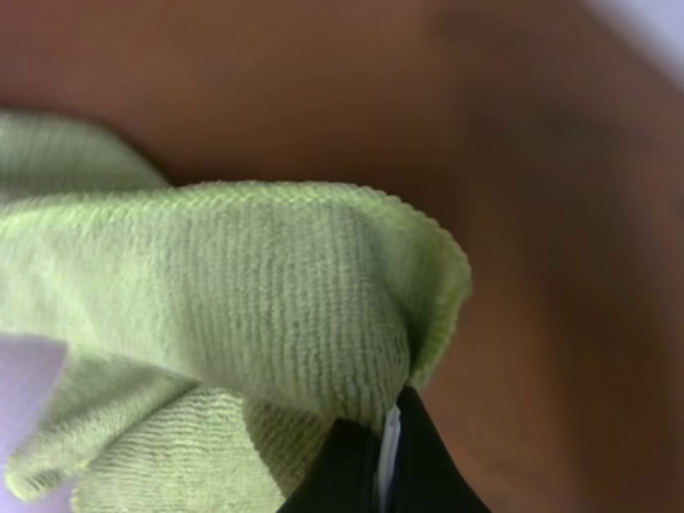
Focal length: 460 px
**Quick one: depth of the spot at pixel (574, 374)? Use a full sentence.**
The estimated depth of the spot at pixel (574, 374) from the camera is 30.9 cm.

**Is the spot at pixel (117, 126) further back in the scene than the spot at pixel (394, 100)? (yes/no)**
No.

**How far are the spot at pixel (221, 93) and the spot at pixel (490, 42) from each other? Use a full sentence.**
A string stretched from the spot at pixel (221, 93) to the spot at pixel (490, 42) would measure 17.9 cm.

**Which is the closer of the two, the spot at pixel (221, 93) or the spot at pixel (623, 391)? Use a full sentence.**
When the spot at pixel (221, 93) and the spot at pixel (623, 391) are compared by distance to the camera, the closer is the spot at pixel (221, 93).

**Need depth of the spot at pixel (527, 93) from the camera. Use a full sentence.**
From the viewpoint of this photo, the spot at pixel (527, 93) is 30.7 cm away.

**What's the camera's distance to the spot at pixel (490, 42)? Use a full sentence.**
Along the camera's viewing axis, the spot at pixel (490, 42) is 30.1 cm out.

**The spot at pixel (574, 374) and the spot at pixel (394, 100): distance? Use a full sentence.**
The 3D distance between the spot at pixel (574, 374) and the spot at pixel (394, 100) comes to 22.1 cm.

